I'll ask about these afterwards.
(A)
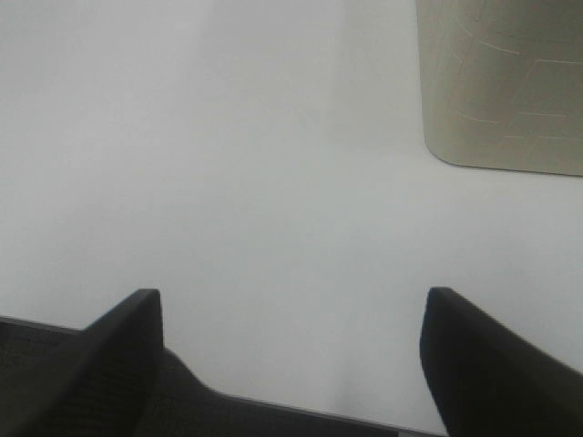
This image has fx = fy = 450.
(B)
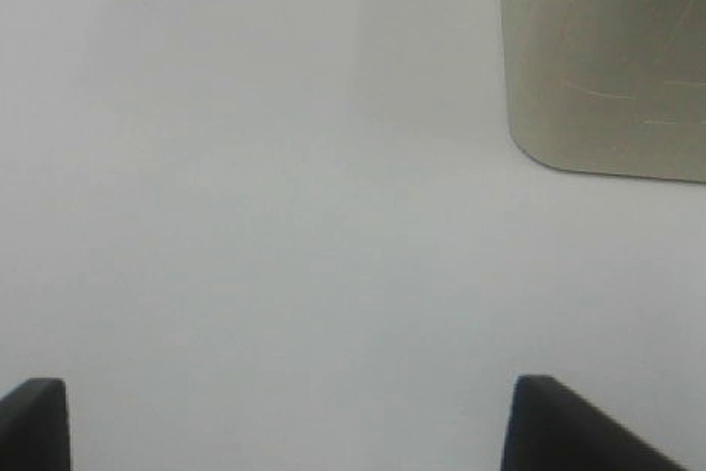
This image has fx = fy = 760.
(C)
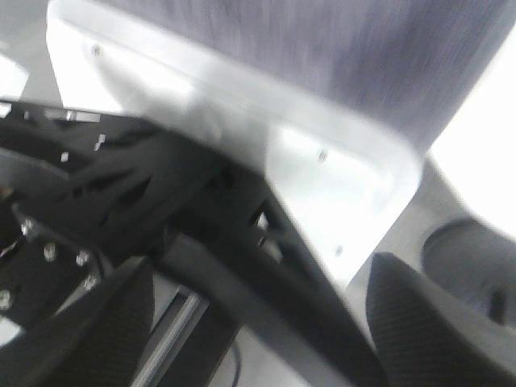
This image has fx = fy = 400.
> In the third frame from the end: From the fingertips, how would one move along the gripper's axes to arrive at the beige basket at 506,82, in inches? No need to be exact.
It needs 6 inches right, 1 inch up and 8 inches forward.
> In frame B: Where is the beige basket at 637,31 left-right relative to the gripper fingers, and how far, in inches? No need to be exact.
Roughly 6 inches right.
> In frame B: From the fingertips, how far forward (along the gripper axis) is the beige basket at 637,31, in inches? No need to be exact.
8 inches forward.
